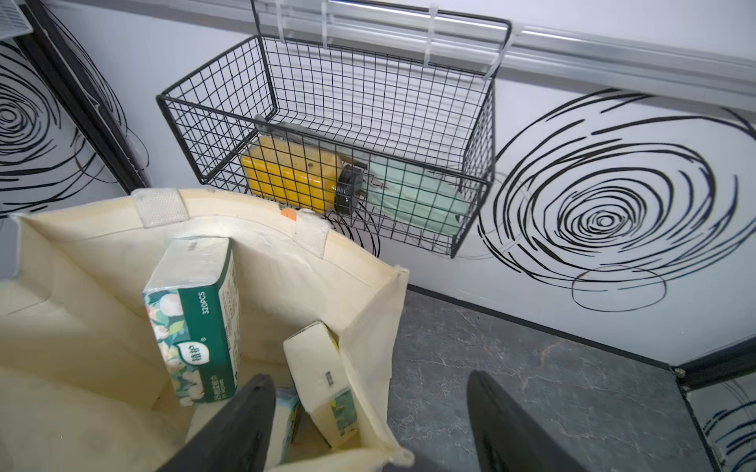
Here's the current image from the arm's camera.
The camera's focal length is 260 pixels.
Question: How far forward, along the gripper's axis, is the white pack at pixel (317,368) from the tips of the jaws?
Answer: The approach depth from the fingertips to the white pack at pixel (317,368) is about 14.5 cm.

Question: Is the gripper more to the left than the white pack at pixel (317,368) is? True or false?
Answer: false

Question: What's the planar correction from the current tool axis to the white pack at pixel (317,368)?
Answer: The sideways and vertical offset from the gripper's axis to the white pack at pixel (317,368) is 6.2 cm to the left and 17.6 cm down.

